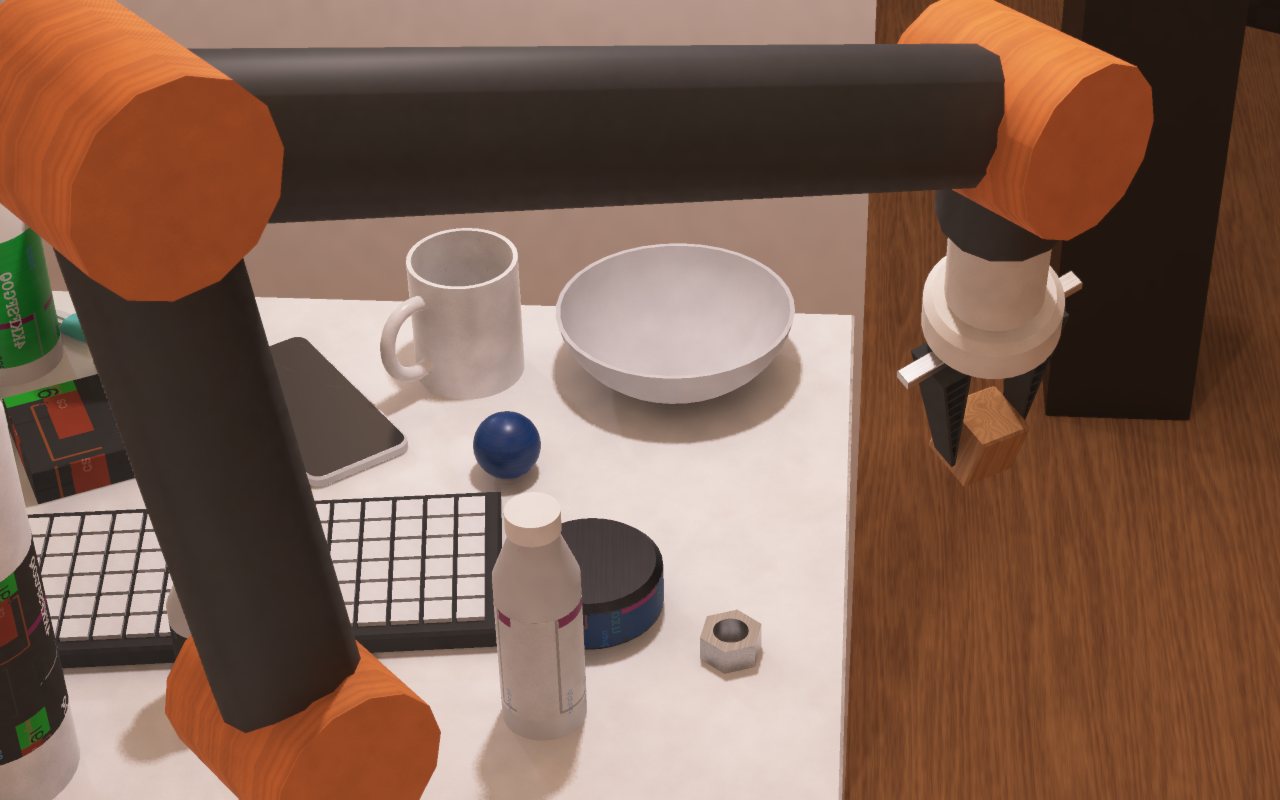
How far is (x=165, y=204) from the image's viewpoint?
840 mm

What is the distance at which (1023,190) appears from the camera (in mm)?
1060

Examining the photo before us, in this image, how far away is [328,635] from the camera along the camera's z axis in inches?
40.17

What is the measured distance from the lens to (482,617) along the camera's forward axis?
4.532 feet

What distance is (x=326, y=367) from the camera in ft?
5.24

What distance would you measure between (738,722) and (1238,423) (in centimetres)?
169.4

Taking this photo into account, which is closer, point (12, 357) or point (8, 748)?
point (8, 748)

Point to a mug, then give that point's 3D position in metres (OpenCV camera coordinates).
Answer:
[460,320], at (-0.116, -0.051, 1.542)

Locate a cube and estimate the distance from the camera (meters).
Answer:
[987, 437], 1.318 meters

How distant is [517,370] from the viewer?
159.1cm

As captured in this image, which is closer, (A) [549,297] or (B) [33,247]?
(B) [33,247]

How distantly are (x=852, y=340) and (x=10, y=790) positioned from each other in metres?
0.65

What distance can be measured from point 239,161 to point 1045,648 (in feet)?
6.05

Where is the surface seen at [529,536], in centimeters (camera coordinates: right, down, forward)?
(-5.8, 7.1, 124.7)

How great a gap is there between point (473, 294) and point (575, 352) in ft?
0.25

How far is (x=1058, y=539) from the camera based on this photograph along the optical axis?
2715mm

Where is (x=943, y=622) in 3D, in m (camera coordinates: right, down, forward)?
(0.330, 0.242, 2.606)

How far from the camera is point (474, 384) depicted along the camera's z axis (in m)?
1.57

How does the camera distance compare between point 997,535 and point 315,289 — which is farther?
point 997,535
